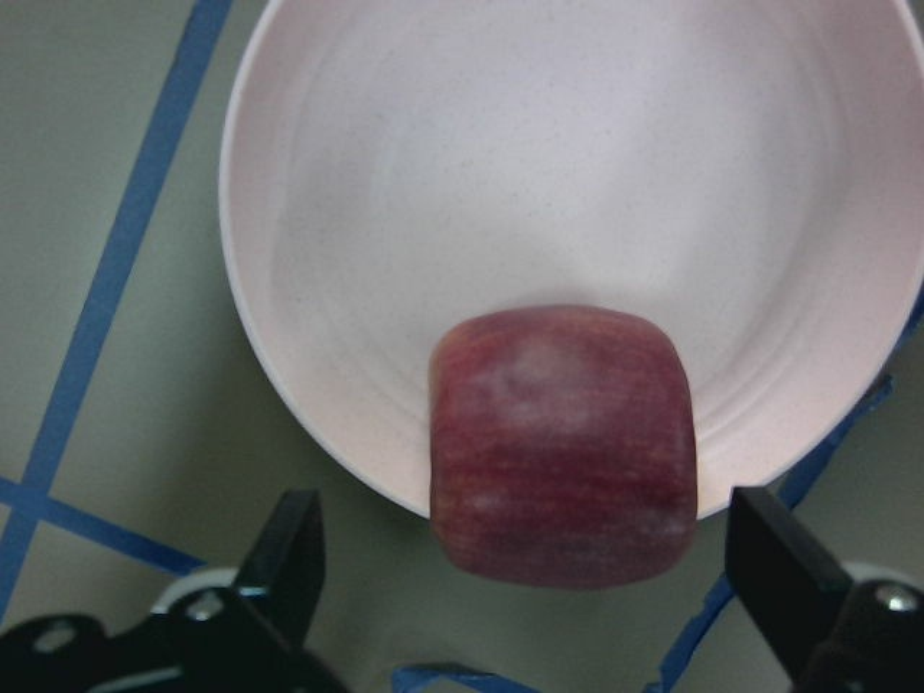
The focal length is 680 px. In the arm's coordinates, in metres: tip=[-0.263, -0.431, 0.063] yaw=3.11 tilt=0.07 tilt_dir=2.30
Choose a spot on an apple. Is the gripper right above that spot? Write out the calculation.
Apple: pixel (563, 441)
Where the gripper would land: (522, 507)
Gap right in the picture ≈ 0.009 m
Gap up in the picture ≈ 0.018 m
Picture right, in the arm's axes = (cos(yaw), sin(yaw)) = (cos(3.11), sin(3.11)) = (-1.000, 0.032)
Picture up, in the arm's axes = (-sin(yaw), cos(yaw)) = (-0.032, -1.000)
Move = gap right × picture right + gap up × picture up = 0.009 × (-1.000, 0.032) + 0.018 × (-0.032, -1.000) = (-0.010, -0.018) m
New position = tip + move = (-0.263, -0.431) + (-0.010, -0.018) = (-0.273, -0.449) m
Distance to move = √((-0.010)² + (-0.018)²) = 0.021 m
Lined up (within 0.02 m)? 0.021 ≥ 0.02, so no
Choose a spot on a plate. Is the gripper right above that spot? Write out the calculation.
Plate: pixel (700, 166)
Where the gripper would land: (522, 507)
Gap right in the picture ≈ 0.060 m
Gap up in the picture ≈ 0.077 m
Picture right, in the arm's axes = (cos(yaw), sin(yaw)) = (cos(3.11), sin(3.11)) = (-1.000, 0.032)
Picture up, in the arm's axes = (-sin(yaw), cos(yaw)) = (-0.032, -1.000)
Move = gap right × picture right + gap up × picture up = 0.060 × (-1.000, 0.032) + 0.077 × (-0.032, -1.000) = (-0.062, -0.075) m
New position = tip + move = (-0.263, -0.431) + (-0.062, -0.075) = (-0.325, -0.506) m
Distance to move = √((-0.062)² + (-0.075)²) = 0.097 m
Lined up (within 0.02 m)? 0.097 ≥ 0.02, so no
